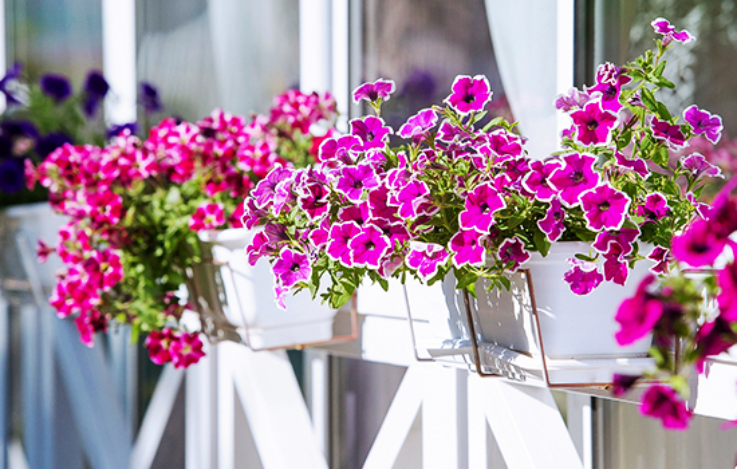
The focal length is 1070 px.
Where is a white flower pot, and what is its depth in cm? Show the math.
Location: (256, 298)
Opposite edges: (203, 253), (328, 341)
Size in pixels = √((328 − 203)² + (341 − 253)²) = 153 px
True size ≈ 21.2 cm
Depth = focal length × true size ÷ size in pixels = 1070 × 21.2 ÷ 153 = 148.3 cm
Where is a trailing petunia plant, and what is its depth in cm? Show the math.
Location: (489, 188)
Opposite edges: (244, 224), (718, 136)
Size in pixels = √((718 − 244)² + (224 − 136)²) = 482 px
True size ≈ 47.9 cm
Depth = focal length × true size ÷ size in pixels = 1070 × 47.9 ÷ 482 = 106.3 cm
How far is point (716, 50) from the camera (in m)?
1.302
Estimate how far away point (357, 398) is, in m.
1.990
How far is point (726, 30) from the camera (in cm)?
128.9
